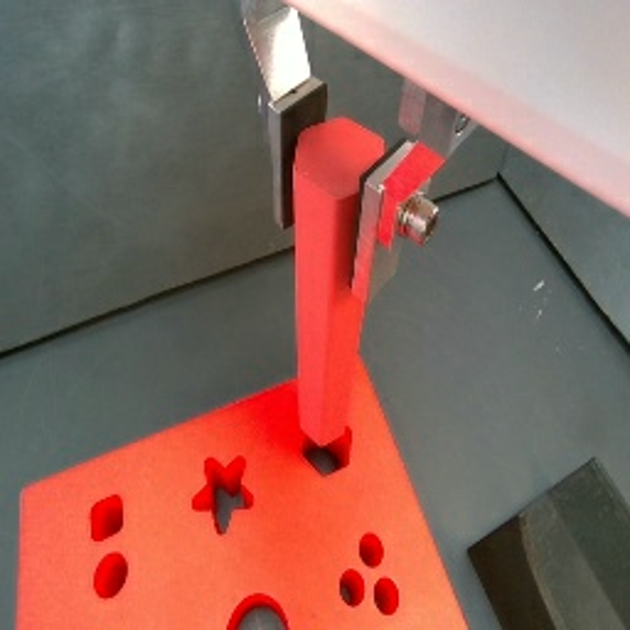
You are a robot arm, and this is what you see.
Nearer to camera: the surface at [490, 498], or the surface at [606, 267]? surface at [490, 498]
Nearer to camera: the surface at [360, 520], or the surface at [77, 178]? surface at [360, 520]
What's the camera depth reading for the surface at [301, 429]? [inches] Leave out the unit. 10.2
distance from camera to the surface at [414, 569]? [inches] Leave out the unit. 8.9
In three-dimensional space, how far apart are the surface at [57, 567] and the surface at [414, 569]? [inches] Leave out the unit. 8.0
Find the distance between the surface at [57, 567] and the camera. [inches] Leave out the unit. 8.4
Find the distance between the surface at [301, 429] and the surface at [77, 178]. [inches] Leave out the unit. 9.5
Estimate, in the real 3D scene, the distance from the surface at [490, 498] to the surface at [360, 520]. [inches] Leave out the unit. 5.0
